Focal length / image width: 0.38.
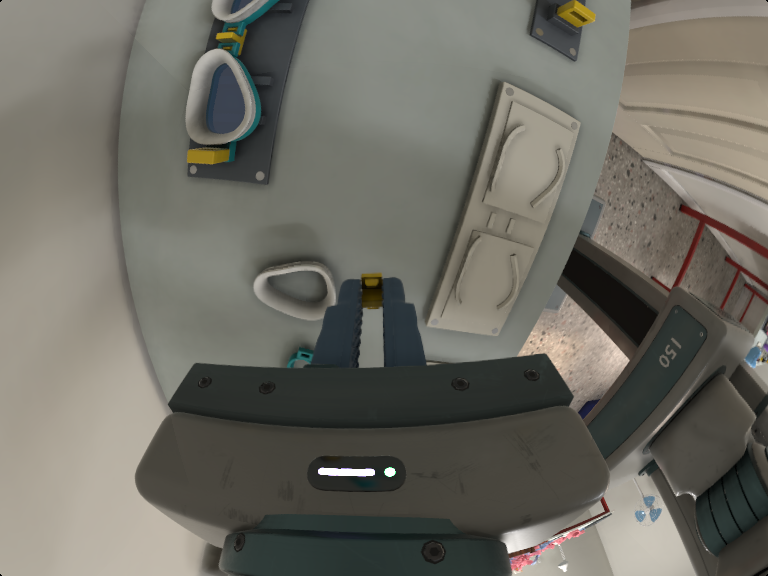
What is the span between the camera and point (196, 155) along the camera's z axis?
13.1cm

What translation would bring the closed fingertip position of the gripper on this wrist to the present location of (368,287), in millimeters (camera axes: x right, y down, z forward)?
(-2, -4, -7)

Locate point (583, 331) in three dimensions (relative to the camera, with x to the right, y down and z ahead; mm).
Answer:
(1072, 234, 1282)

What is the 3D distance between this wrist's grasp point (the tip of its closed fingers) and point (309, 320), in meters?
0.10

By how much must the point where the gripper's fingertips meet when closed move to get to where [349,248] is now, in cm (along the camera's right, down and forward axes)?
(-1.9, -3.2, 4.7)

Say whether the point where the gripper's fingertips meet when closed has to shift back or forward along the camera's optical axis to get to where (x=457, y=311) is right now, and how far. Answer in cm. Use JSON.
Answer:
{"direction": "forward", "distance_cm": 6.7}

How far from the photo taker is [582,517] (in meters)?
2.57

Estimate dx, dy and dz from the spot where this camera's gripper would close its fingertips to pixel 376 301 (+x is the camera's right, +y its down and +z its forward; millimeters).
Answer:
(3, 4, -11)

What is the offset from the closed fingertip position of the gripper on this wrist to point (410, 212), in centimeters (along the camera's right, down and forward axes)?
(2.5, -5.7, 3.6)

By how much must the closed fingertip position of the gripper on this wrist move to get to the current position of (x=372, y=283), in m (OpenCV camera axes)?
(0.000, -0.006, -0.006)

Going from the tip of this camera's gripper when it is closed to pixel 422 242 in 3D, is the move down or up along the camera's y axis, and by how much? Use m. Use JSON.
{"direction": "up", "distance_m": 0.037}

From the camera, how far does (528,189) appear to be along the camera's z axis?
0.18 meters

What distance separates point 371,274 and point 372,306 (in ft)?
0.07

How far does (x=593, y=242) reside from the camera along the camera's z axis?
66.2 cm

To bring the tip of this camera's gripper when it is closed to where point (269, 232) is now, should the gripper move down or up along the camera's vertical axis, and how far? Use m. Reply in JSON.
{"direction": "up", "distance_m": 0.045}

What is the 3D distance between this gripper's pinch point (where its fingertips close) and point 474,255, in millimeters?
90

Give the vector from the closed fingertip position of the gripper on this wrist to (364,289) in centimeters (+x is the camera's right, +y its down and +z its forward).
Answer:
(-0.5, -0.2, 0.1)

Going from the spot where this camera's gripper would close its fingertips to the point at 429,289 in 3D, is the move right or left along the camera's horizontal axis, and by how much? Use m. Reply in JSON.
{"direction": "right", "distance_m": 0.043}
